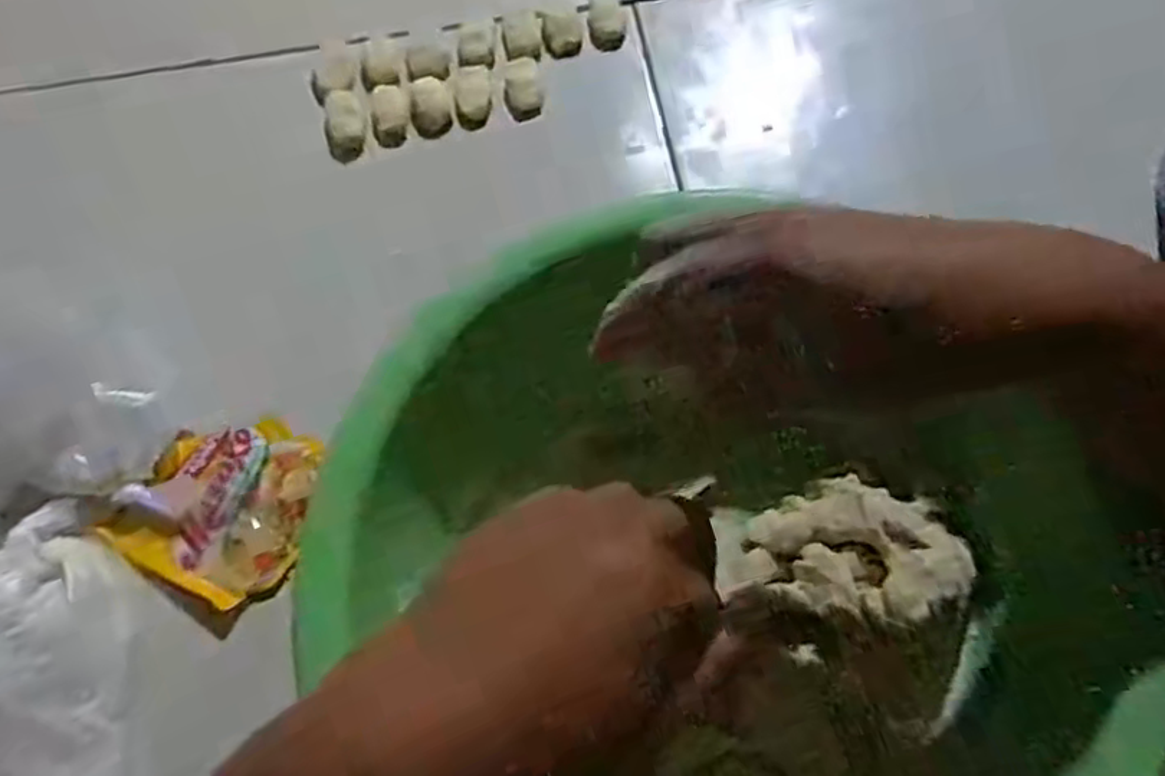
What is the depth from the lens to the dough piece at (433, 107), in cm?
51.3
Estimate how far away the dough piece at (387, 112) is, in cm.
50.9
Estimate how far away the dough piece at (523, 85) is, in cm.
52.4
